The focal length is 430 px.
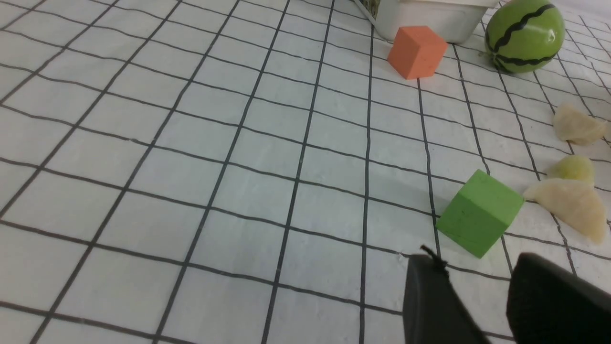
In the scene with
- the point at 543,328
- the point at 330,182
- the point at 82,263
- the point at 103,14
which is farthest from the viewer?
the point at 103,14

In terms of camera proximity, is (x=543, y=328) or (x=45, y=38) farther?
(x=45, y=38)

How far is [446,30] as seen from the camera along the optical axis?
47.5 centimetres

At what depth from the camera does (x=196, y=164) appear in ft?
0.944

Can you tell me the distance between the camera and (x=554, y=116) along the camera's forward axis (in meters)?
0.440

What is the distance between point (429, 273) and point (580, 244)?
11.14 inches

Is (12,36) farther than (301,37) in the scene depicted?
No

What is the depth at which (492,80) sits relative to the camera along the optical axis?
46.3cm

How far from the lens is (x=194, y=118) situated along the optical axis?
319mm

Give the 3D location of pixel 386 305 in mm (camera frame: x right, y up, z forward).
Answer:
(45, -73, 248)

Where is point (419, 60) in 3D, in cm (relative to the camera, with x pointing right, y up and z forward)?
(10.5, 11.1, 40.8)

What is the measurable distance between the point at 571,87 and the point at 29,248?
0.546 metres

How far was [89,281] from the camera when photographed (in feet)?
0.715

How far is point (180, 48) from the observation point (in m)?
0.375

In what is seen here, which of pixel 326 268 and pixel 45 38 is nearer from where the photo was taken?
pixel 326 268

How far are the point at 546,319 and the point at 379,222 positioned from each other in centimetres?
18.9

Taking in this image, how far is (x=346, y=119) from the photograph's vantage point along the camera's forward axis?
35.9cm

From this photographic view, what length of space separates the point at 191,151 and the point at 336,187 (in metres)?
0.103

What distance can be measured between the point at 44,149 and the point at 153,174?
0.067 metres

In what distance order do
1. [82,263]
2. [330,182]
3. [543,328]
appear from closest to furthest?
[543,328] → [82,263] → [330,182]

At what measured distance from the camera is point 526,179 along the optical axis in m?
0.362

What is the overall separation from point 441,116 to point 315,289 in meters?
0.225

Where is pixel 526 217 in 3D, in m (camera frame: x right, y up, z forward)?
(0.166, -0.031, 0.329)
